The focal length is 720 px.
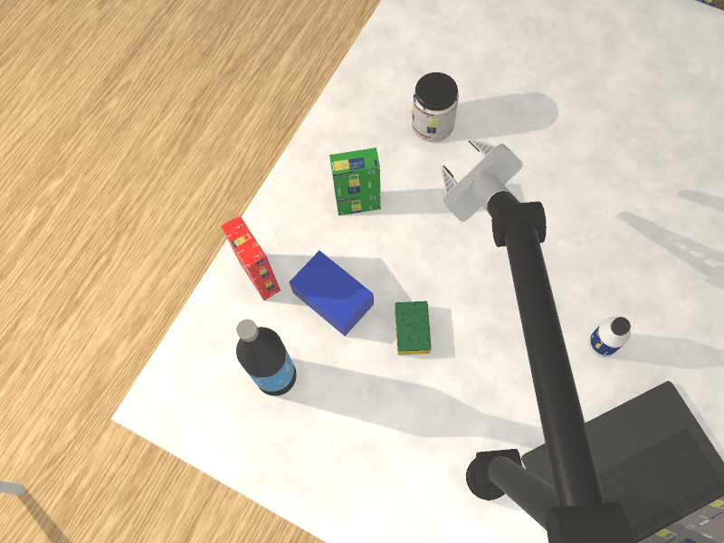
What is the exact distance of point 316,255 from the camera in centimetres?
134.9

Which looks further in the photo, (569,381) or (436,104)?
(436,104)

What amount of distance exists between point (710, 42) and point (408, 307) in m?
0.911

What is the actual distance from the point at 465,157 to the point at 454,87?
15.5 centimetres

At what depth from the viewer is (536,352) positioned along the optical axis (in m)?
0.805

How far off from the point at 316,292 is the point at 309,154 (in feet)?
1.104

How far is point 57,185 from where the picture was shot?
2276 mm

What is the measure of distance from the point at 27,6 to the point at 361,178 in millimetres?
1865

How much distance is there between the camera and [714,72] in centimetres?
154.2

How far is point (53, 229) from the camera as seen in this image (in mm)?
2219

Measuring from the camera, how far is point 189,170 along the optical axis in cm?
227.9

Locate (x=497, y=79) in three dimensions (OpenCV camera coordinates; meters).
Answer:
(0.293, -0.416, 1.554)

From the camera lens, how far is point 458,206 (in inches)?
44.37

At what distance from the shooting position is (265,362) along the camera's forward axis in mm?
1131

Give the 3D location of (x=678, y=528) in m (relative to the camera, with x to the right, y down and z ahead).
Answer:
(0.514, 0.419, 1.169)

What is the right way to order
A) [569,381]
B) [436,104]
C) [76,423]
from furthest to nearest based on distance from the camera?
[76,423], [436,104], [569,381]

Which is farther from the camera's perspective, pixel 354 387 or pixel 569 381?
pixel 354 387

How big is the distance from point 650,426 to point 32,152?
2.007m

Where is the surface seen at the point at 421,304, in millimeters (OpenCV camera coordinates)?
(111, 62, 1341)

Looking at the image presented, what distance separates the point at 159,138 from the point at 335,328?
4.135 ft

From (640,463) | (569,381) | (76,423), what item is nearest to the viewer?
(569,381)

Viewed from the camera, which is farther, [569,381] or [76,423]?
[76,423]

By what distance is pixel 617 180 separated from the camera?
1456mm
